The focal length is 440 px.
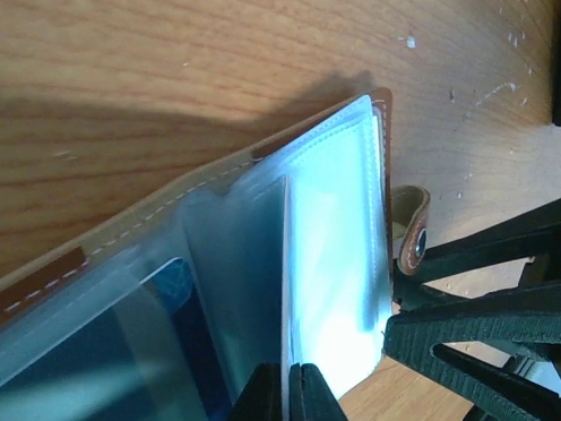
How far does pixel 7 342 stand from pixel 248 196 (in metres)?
0.054

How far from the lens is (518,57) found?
251 millimetres

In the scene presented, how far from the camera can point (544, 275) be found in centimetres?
16.3

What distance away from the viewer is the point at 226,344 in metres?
0.102

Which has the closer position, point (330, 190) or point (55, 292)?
point (55, 292)

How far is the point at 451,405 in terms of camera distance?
12.43 inches

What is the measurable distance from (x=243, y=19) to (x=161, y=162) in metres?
0.036

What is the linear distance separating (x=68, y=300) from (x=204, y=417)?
0.155 feet

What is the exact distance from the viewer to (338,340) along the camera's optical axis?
139 millimetres

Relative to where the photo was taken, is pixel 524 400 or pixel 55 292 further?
pixel 524 400

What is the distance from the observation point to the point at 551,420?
13.3cm

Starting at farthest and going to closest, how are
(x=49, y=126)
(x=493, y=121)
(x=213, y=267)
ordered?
(x=493, y=121) → (x=213, y=267) → (x=49, y=126)

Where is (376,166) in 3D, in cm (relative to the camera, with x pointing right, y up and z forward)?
(2.9, 1.3, 13.5)

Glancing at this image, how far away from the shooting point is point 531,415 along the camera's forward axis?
13.2 cm

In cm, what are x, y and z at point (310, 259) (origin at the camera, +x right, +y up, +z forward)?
(0.8, -1.3, 12.0)

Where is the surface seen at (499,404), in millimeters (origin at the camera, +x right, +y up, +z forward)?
(69, -61, 135)

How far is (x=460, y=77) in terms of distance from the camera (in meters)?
0.193

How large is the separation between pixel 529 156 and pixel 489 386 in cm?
24.4

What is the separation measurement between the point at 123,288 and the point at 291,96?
0.202 ft

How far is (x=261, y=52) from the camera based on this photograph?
0.331 ft

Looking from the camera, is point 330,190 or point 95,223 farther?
point 330,190

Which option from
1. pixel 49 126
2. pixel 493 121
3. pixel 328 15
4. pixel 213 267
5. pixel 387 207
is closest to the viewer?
pixel 49 126

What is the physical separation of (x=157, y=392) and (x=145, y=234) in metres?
0.033
